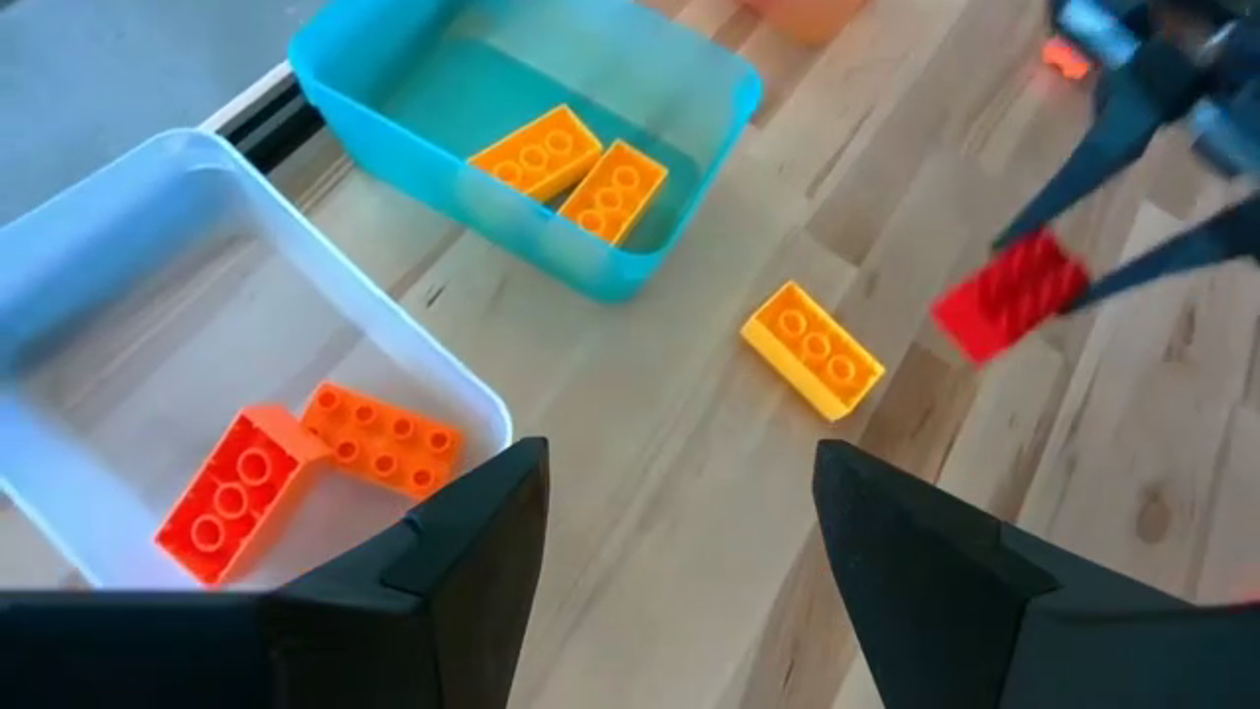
<question>Is the yellow-orange block at pixel (x=794, y=333) narrower than 7 centimeters or not? True or false?</question>
<answer>True</answer>
<question>in this photo, which way does the yellow-orange block at pixel (x=794, y=333) have to slide to end up at the yellow block at pixel (x=544, y=156): right or left?</question>
<answer>Left</answer>
<question>State whether the teal bin at pixel (x=430, y=75) lies to the right or left of the yellow-orange block at pixel (x=794, y=333) as seen in the image.</question>
<answer>Left</answer>
<question>To land on the yellow block at pixel (x=544, y=156), should the yellow-orange block at pixel (x=794, y=333) move up or down on screen?</question>
<answer>Up</answer>
<question>On screen, is the teal bin at pixel (x=430, y=75) positioned down or up compared with the yellow-orange block at pixel (x=794, y=333)?</question>
<answer>Up</answer>
